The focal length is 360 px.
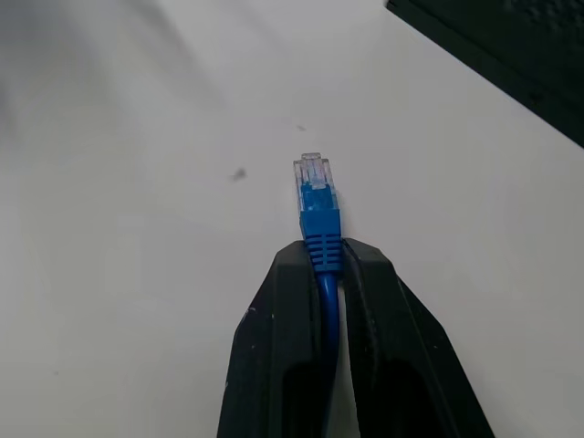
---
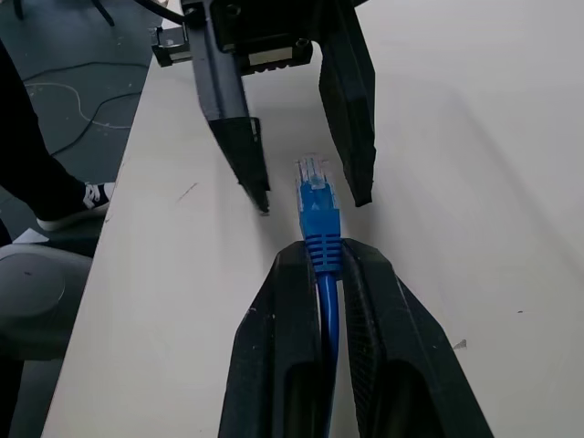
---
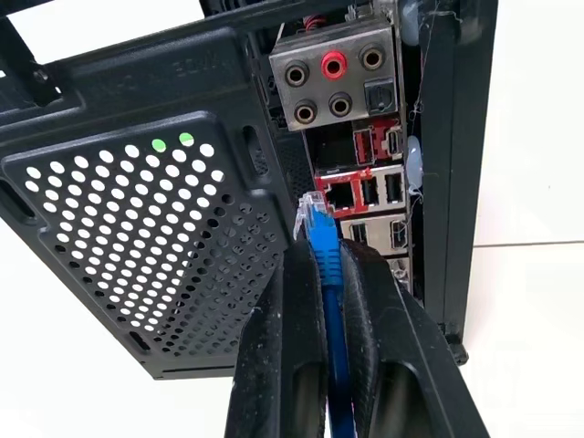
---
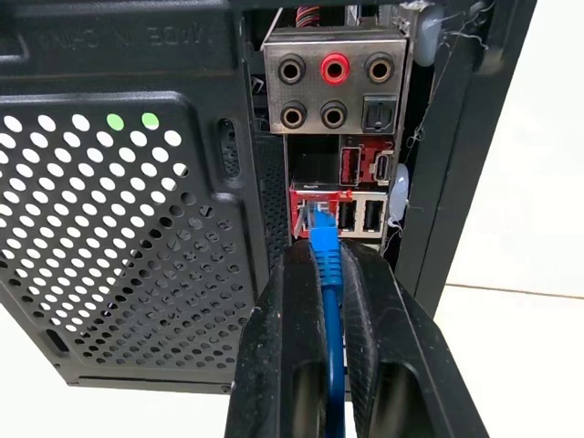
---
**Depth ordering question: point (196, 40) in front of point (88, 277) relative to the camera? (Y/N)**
Y

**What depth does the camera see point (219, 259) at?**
roughly 0.138 metres

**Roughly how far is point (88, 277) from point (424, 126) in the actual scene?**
roughly 0.137 metres

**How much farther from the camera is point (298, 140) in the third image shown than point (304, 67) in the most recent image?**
0.033 metres

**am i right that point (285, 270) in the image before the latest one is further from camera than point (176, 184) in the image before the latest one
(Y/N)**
N

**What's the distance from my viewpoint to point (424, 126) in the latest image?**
roughly 0.101 metres

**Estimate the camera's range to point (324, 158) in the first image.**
roughly 0.128 metres

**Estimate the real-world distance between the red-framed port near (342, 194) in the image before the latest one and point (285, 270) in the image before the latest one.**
roughly 0.070 metres

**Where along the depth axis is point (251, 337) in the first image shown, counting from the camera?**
roughly 0.065 metres

